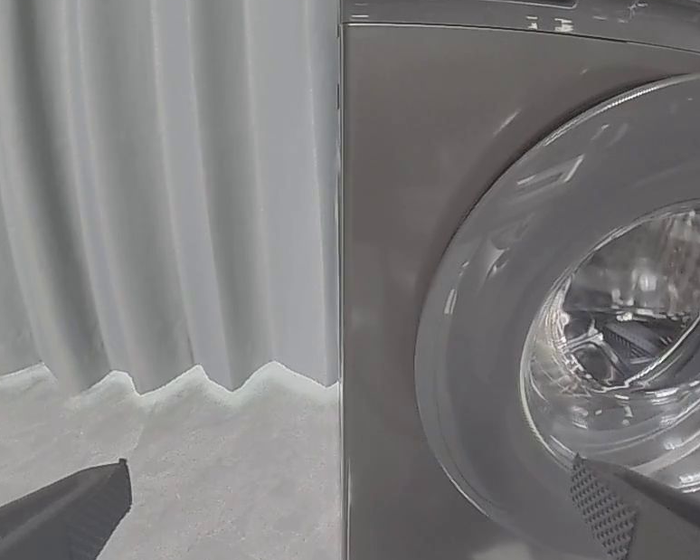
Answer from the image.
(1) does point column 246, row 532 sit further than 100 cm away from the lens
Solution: no
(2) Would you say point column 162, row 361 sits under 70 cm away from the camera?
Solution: no
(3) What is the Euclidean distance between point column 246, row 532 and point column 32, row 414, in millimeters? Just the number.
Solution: 585
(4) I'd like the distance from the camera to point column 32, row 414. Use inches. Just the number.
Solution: 36.3
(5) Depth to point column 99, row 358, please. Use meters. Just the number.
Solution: 1.017
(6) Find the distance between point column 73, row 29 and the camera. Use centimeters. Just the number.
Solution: 69.9
